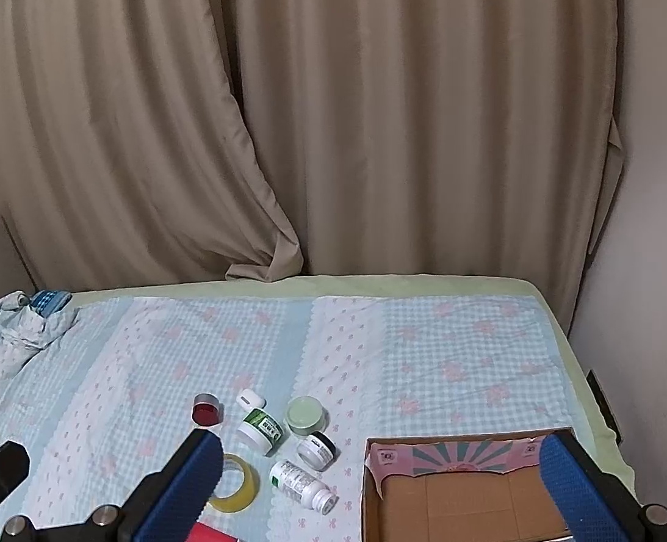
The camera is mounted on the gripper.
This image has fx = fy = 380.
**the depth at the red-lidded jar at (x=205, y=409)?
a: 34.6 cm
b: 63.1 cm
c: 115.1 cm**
b

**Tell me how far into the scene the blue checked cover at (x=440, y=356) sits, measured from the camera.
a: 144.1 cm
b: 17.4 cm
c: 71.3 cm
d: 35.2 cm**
c

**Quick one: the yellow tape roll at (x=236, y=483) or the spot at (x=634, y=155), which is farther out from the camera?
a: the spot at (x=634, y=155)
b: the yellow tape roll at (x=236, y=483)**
a

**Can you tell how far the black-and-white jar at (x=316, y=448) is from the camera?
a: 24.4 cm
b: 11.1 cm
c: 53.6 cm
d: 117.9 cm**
c

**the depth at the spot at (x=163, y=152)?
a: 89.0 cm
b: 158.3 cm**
a

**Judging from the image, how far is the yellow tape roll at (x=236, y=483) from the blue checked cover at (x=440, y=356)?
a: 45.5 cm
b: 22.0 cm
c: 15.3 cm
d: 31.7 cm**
a

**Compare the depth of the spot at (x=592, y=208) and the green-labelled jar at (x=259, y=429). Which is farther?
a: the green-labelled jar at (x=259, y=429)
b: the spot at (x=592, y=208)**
b

